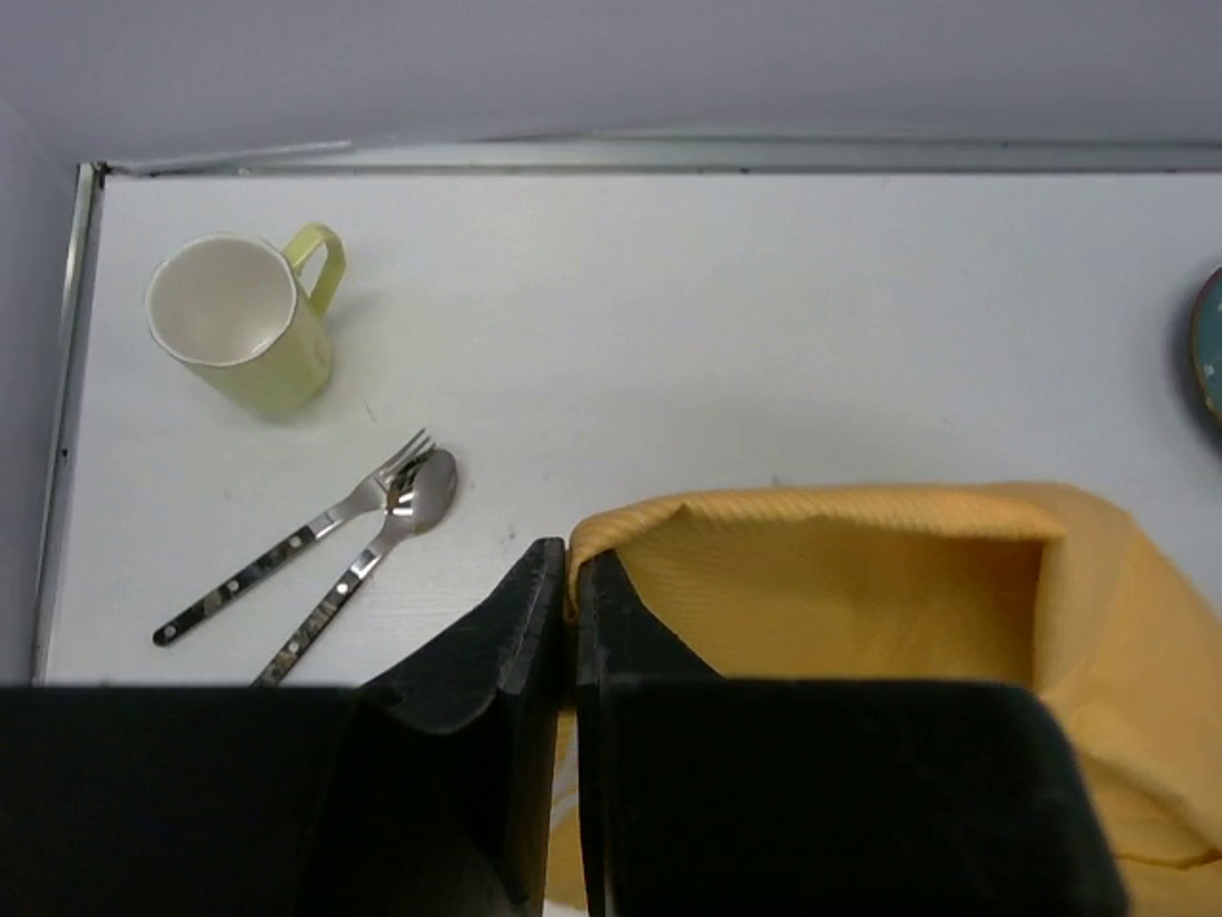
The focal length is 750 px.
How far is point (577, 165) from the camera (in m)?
0.599
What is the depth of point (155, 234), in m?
0.547
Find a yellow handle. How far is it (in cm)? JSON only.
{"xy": [312, 237], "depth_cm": 44.4}
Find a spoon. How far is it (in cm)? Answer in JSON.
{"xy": [422, 495], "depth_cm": 49.5}
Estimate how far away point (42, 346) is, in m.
0.525
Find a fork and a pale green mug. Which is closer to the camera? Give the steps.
Fork: at (367, 497), depth ≈ 50.3 cm
Pale green mug: at (235, 316), depth ≈ 44.3 cm
Depths: 44.3 < 50.3
Closer: pale green mug
